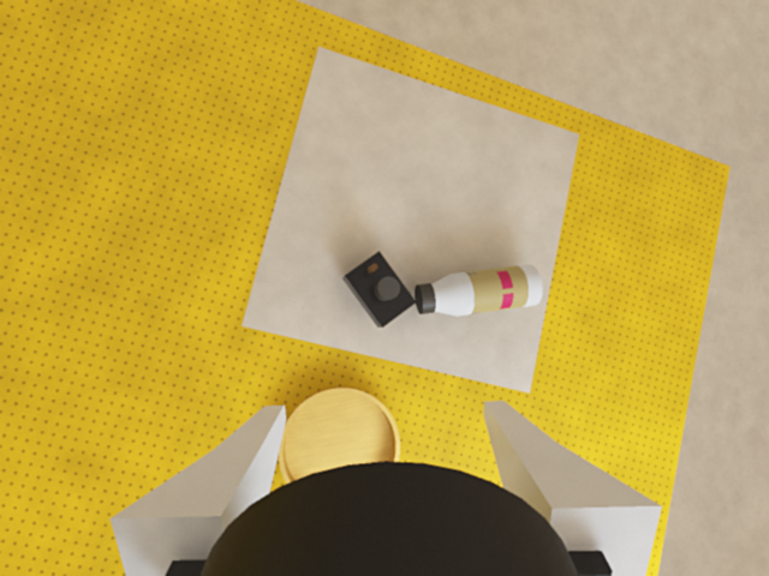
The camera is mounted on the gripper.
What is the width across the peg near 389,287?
About 0.02 meters
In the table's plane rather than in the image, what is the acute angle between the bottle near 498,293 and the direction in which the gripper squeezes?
About 7 deg
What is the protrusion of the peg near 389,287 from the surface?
About 0.02 meters
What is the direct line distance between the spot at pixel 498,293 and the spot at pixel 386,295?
About 0.11 meters
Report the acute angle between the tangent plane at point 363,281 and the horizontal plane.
About 0 deg
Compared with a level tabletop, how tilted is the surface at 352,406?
About 0 deg
